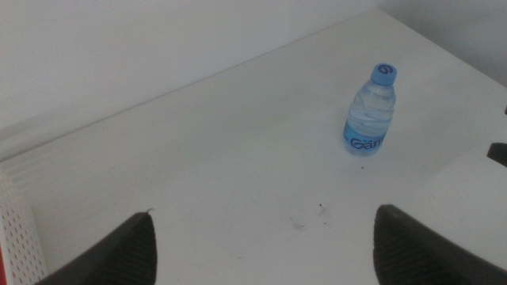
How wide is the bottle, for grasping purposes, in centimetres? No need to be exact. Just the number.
6
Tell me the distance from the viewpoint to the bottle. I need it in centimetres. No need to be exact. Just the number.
50
